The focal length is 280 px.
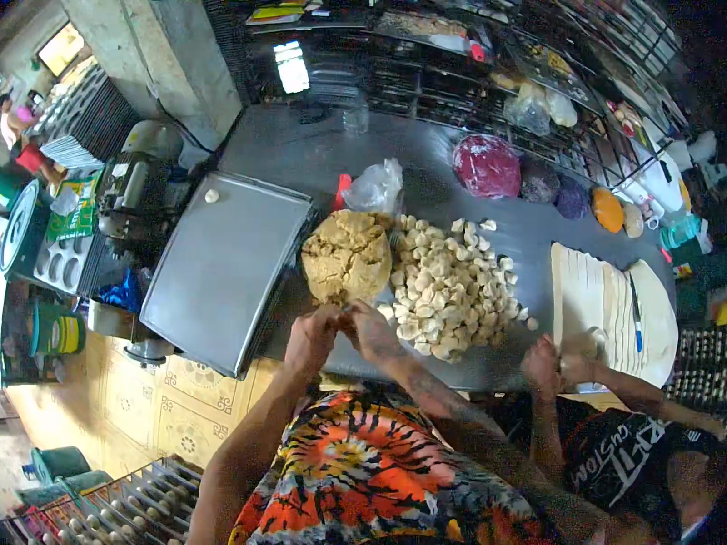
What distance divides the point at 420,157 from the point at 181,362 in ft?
4.975

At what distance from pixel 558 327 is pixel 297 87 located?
972mm

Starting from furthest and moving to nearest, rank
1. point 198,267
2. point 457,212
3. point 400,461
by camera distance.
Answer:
point 457,212 → point 198,267 → point 400,461

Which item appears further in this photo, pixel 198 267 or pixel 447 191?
pixel 447 191

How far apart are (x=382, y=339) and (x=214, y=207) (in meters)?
0.530

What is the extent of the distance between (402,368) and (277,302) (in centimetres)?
36.0

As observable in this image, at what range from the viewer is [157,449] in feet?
3.698

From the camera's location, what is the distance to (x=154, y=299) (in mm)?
579

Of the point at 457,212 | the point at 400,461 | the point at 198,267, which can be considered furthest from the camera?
the point at 457,212

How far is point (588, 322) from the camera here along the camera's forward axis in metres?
0.617

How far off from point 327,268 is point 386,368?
260 mm

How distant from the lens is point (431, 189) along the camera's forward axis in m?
0.741

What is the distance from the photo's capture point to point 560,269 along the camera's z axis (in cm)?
66.2

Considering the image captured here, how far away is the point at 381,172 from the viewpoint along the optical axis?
732 mm

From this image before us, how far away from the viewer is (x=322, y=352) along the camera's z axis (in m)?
0.463

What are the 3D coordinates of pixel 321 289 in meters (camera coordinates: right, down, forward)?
(-0.092, 0.037, 0.616)

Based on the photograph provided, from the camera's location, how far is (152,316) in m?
0.566

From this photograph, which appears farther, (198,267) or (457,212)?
(457,212)

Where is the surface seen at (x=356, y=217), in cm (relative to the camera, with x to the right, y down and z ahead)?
(-1.6, -12.5, 63.1)

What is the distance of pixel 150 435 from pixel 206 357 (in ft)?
4.601

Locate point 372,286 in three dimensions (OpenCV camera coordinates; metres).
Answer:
(0.020, 0.031, 0.632)

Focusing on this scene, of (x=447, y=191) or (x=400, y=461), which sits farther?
(x=447, y=191)

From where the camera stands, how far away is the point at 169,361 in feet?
4.014
